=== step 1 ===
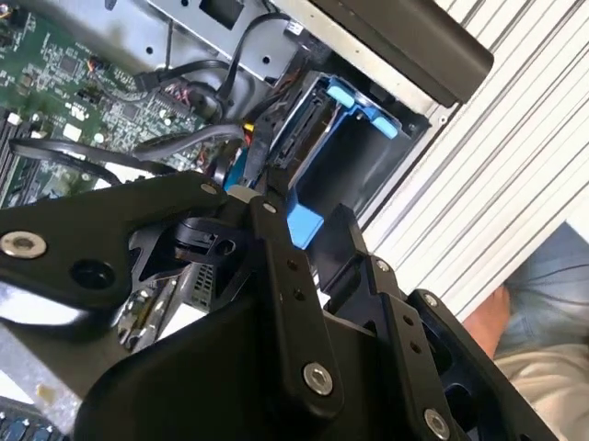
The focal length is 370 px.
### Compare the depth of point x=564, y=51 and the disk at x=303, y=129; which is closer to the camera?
the disk at x=303, y=129

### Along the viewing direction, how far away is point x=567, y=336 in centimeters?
67.1 cm

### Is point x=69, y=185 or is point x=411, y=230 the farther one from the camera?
point x=411, y=230

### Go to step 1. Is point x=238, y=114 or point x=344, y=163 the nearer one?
point x=344, y=163

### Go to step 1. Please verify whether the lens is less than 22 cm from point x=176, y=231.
yes

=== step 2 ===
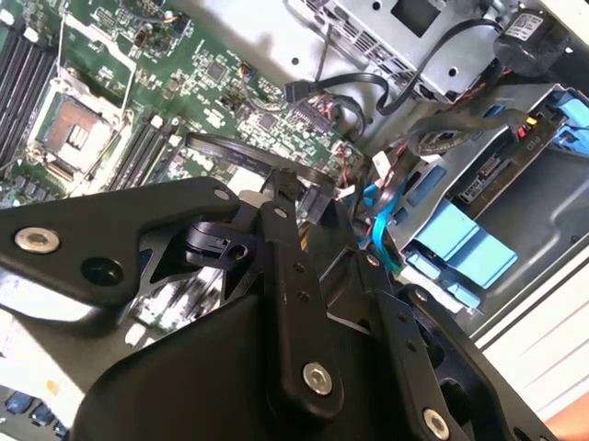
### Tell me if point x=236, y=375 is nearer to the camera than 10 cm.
yes

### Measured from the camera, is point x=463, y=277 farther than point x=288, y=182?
yes

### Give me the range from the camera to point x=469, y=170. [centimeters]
20.1 cm

